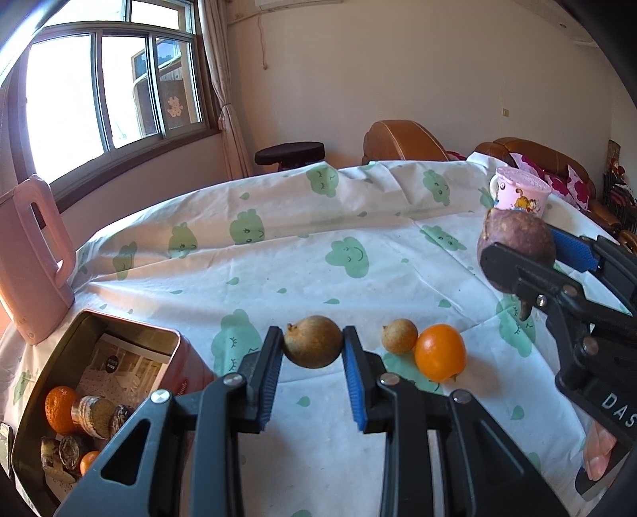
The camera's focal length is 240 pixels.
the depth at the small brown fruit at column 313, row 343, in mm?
102 millimeters

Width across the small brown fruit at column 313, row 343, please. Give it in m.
0.026 meters

